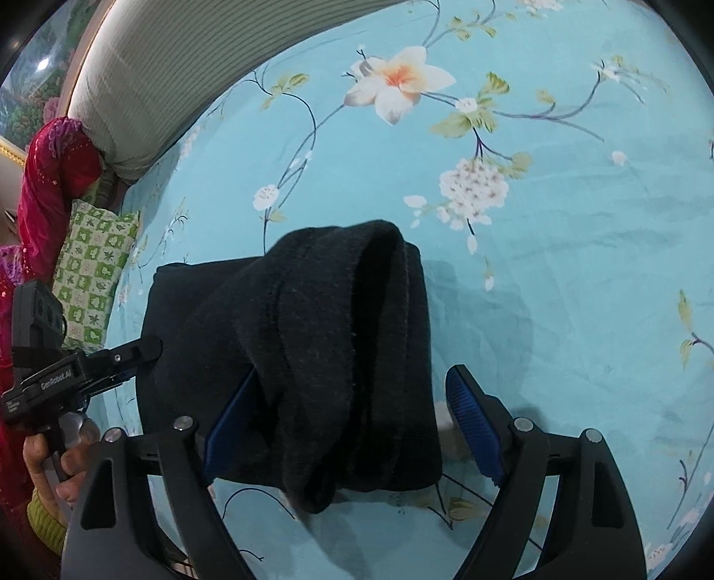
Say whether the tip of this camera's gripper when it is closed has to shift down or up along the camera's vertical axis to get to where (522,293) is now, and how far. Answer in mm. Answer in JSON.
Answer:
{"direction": "up", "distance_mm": 37}

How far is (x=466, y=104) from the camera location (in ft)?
0.581

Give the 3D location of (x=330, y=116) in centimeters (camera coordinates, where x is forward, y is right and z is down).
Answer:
(24.4, -2.4, -18.6)

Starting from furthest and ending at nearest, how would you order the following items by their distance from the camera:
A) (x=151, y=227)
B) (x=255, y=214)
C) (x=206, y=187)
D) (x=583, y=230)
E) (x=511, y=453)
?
(x=151, y=227)
(x=206, y=187)
(x=255, y=214)
(x=583, y=230)
(x=511, y=453)

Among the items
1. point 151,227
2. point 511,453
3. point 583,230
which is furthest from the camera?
point 151,227

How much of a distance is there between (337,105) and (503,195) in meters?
0.202

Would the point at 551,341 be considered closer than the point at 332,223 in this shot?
Yes

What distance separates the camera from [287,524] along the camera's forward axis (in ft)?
0.497

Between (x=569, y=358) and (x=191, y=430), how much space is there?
0.167m

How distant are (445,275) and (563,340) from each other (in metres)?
0.080

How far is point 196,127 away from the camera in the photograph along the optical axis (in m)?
0.390

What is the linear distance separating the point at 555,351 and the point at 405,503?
0.121m

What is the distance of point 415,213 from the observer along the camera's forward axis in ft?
0.589

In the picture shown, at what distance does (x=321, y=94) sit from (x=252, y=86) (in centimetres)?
15.2

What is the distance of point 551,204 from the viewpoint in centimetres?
12.8

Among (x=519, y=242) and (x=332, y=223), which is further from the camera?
(x=332, y=223)

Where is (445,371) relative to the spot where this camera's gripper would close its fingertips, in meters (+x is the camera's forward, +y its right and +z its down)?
(0.011, 0.049, 0.006)

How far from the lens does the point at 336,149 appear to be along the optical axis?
232 mm

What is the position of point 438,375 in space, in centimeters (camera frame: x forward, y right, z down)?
(14.2, 4.7, 4.5)

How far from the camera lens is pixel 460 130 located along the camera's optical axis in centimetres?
17.7

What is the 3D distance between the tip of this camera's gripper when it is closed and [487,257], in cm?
9.8

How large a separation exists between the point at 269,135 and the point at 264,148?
19 mm

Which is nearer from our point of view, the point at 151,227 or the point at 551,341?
the point at 551,341

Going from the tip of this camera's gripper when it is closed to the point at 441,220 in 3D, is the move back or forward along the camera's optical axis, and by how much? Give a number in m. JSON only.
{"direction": "forward", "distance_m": 0.039}

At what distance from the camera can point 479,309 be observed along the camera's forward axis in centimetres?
14.0

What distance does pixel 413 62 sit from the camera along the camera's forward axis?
0.679ft

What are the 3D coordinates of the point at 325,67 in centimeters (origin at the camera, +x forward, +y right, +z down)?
(25.1, -3.5, -28.0)
